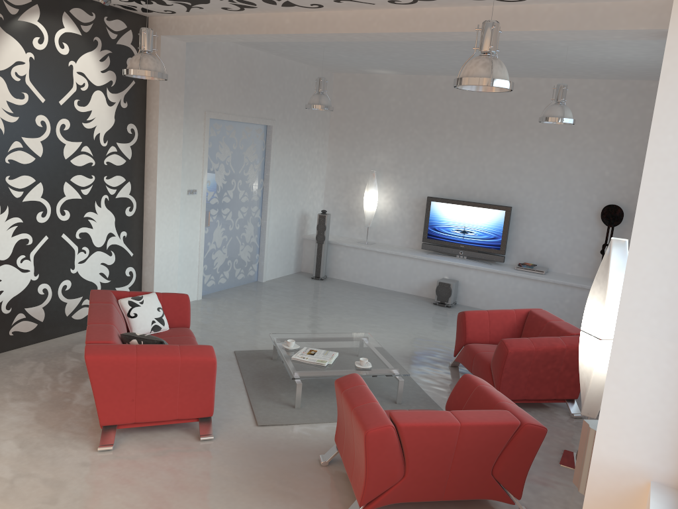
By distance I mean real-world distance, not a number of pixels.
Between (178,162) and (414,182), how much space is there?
4.24 meters

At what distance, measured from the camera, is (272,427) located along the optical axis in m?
4.72

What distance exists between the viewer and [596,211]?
860 cm

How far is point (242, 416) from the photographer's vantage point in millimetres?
4869

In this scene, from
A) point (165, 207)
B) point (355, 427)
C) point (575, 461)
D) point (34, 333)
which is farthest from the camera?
point (165, 207)

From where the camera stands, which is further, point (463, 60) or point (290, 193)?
point (290, 193)

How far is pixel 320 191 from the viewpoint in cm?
1061

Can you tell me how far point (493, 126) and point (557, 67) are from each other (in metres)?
1.60

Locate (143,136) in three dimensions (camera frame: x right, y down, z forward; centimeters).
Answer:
(-228, -137, 685)

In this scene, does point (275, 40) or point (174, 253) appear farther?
point (174, 253)

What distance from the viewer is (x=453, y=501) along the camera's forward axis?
394cm

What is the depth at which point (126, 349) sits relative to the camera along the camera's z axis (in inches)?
166

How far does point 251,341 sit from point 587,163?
552 centimetres

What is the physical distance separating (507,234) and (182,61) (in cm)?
529

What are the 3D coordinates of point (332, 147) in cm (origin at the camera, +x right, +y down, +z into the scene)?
(-11, -192, 1056)

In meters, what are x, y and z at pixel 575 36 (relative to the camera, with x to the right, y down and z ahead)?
(1.92, -1.77, 4.76)

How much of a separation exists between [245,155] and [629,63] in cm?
518

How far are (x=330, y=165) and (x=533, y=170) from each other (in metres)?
3.56

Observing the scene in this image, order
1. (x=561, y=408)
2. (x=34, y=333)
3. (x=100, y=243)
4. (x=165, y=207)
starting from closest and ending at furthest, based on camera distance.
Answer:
(x=561, y=408)
(x=34, y=333)
(x=100, y=243)
(x=165, y=207)

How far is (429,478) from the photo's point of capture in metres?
3.56

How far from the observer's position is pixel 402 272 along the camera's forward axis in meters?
9.54

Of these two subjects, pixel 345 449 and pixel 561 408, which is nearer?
pixel 345 449

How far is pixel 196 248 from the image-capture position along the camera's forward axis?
7956 mm
